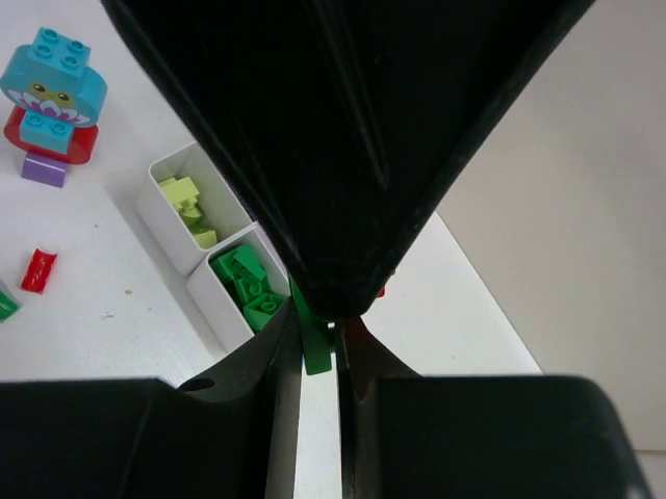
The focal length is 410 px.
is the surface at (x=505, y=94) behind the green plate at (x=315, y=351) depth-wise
no
